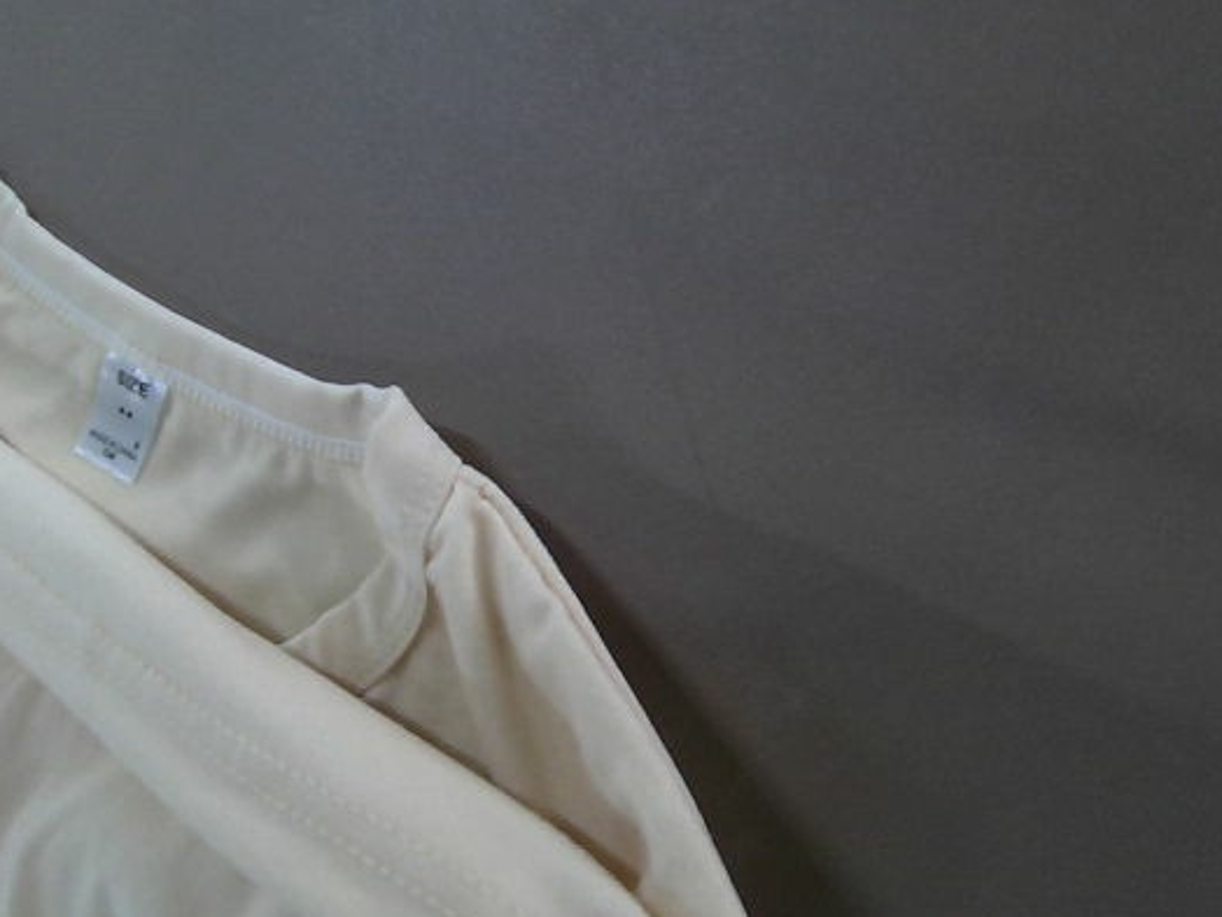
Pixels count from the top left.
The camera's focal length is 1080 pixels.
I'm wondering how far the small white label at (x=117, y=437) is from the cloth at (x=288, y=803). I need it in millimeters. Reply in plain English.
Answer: Going straight from the cloth at (x=288, y=803) to the small white label at (x=117, y=437) covers 107 millimeters.
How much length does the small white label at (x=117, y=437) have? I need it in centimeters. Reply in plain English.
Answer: Lengthwise, the small white label at (x=117, y=437) comes in at around 2.6 centimeters.
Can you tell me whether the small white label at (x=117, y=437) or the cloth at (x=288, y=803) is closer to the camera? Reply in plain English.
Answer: The nearer to the camera, of the small white label at (x=117, y=437) and the cloth at (x=288, y=803), is the cloth.
